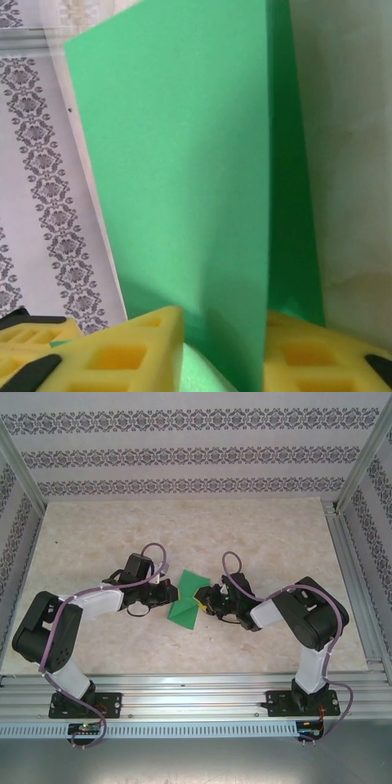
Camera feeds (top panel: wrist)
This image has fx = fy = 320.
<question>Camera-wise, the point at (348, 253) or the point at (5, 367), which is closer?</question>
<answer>The point at (348, 253).</answer>
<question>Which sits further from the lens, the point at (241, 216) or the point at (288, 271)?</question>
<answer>The point at (288, 271).</answer>
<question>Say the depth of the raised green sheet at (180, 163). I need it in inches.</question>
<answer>About 3.1 in.</answer>
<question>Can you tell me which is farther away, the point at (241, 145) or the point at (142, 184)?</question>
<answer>The point at (142, 184).</answer>
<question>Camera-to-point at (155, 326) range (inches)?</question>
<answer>About 3.1 in.</answer>
